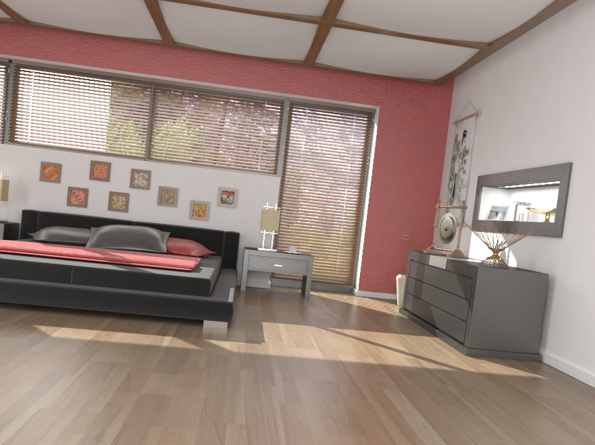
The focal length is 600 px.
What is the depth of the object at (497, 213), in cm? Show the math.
Edges: (487, 219), (508, 206)
Actual size ≈ 22.3 cm
Size in pixels = √((508 - 487)² + (219 - 206)²) = 25 px
Depth = focal length × actual size / size in pixels = 600 × 22.3 / 25 = 535.2 cm
